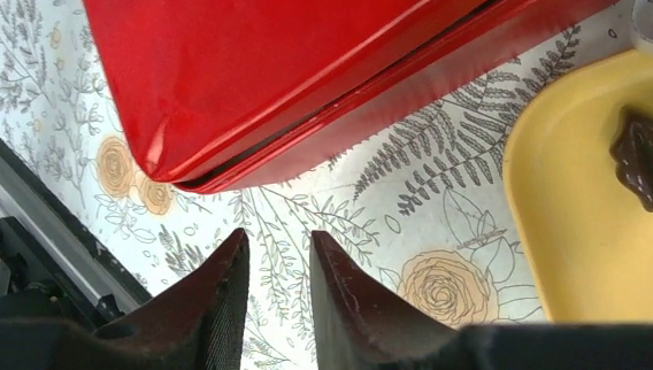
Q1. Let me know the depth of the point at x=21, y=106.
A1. ~14.1 inches

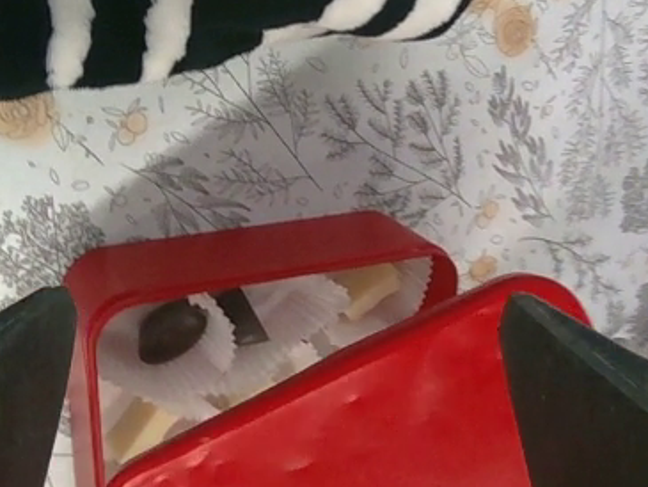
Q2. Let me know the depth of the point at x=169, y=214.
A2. ~14.3 inches

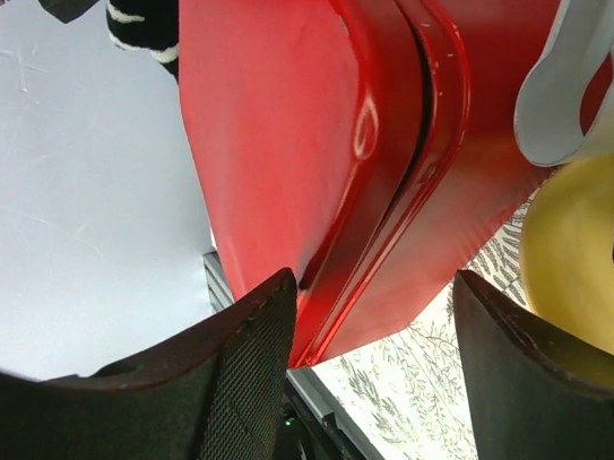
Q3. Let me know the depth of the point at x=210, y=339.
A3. ~3.8 inches

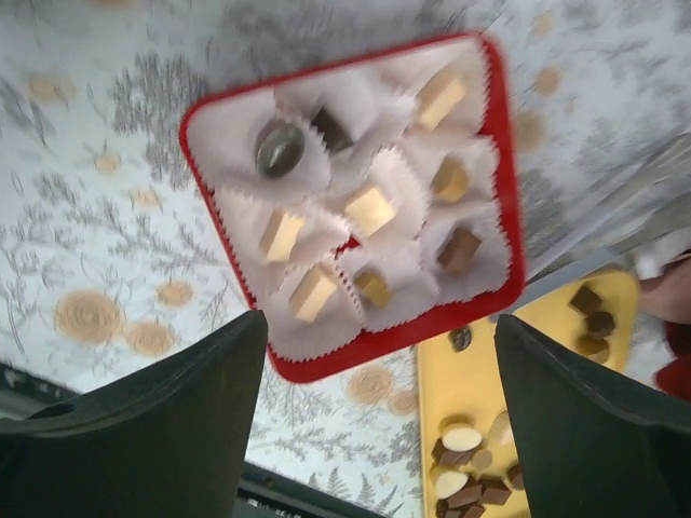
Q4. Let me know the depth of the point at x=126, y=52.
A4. ~10.6 inches

